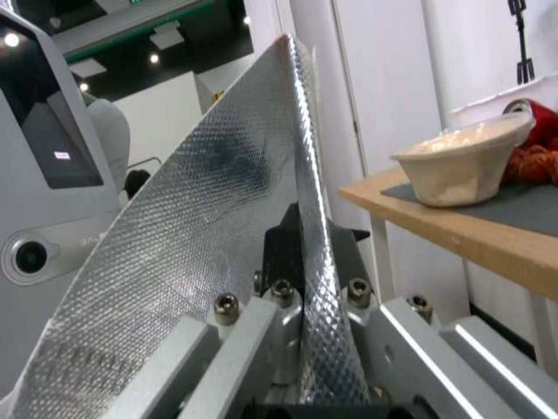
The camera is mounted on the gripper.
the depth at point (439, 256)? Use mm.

1370 millimeters

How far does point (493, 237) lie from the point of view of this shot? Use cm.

25.1 centimeters

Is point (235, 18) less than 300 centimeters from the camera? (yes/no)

no

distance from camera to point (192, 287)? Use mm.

152 millimeters

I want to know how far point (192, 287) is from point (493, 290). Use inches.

58.4 inches

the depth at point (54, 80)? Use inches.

11.5 inches

